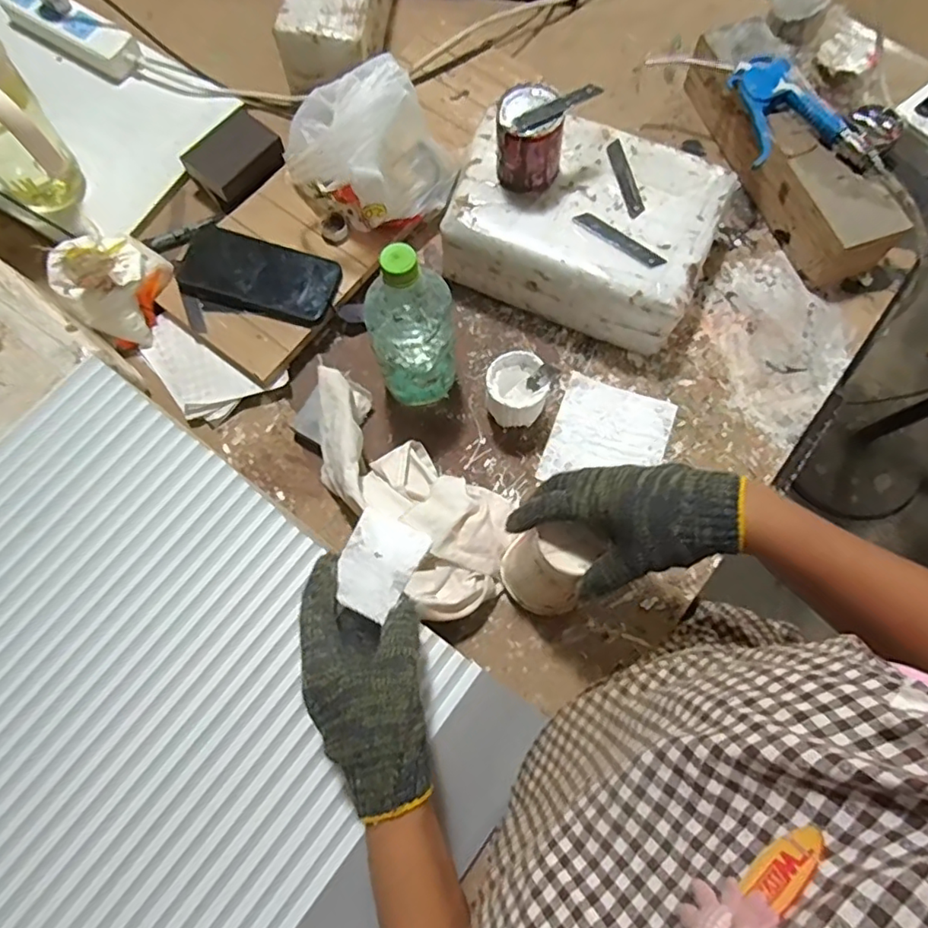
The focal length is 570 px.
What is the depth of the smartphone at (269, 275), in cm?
64.3
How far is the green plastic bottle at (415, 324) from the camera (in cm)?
54.9
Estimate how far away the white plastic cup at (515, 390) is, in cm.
60.2
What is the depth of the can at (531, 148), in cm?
56.7
